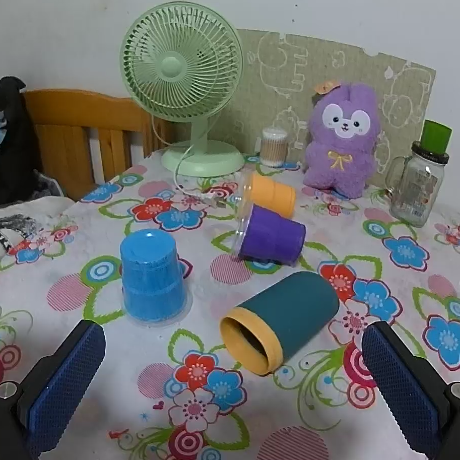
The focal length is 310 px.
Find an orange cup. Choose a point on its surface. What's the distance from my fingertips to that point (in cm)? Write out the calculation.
Where the fingertips would meet: pixel (235, 320), depth ≈ 12.9 cm
Orange cup: pixel (259, 189), depth ≈ 42.9 cm
Ahead = object depth − fingertip depth = 42.9 − 12.9 = 30.0 cm
Right of the fingertips ≈ 3.5 cm
Down from the fingertips ≈ -10.1 cm
Distance = √(ahead² + right² + down²) = √(30.0² + 3.5² + (-10.1)²) = 31.8 cm
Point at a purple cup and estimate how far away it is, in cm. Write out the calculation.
Pixel: (264, 237)
Opposite edges: (262, 260), (278, 214)
Apparent size = √((278 − 262)² + (260 − 214)²) = 49 px
Real size ≈ 5.7 cm
Depth = focal length × real size / apparent size = 310 × 5.7 / 49 = 36.1 cm
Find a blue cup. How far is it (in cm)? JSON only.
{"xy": [149, 262], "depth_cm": 26.2}
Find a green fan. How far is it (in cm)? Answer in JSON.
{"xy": [180, 52], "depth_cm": 42.1}
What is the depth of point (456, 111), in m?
0.48
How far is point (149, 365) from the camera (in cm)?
26.2
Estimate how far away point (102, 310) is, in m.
0.31
